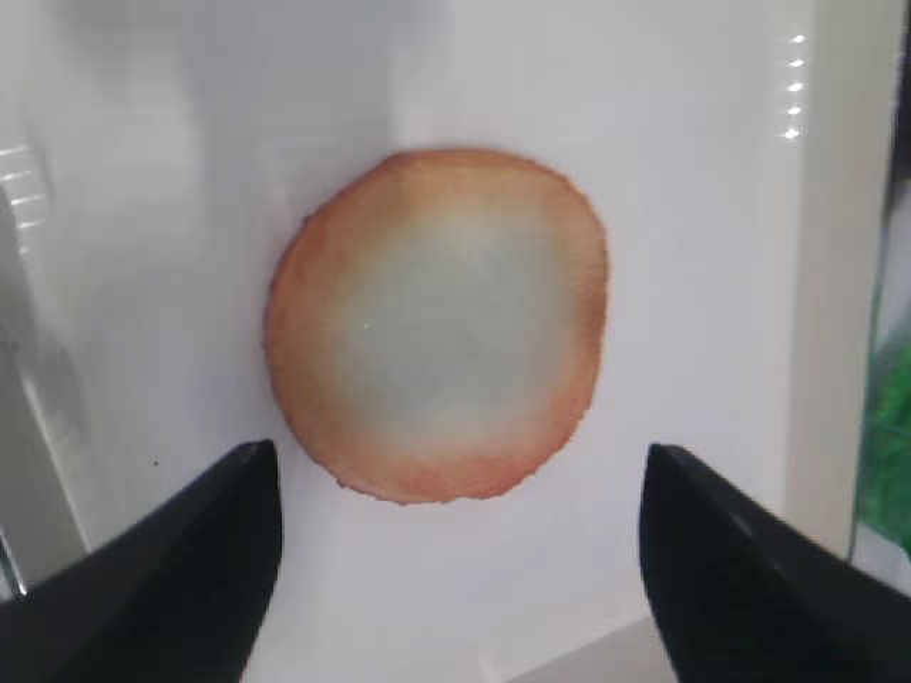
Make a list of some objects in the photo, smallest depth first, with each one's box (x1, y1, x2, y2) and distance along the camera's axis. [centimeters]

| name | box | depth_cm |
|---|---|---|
| white plastic tray | [0, 0, 817, 683] | 15.5 |
| round orange-rimmed disc | [266, 149, 608, 502] | 17.9 |

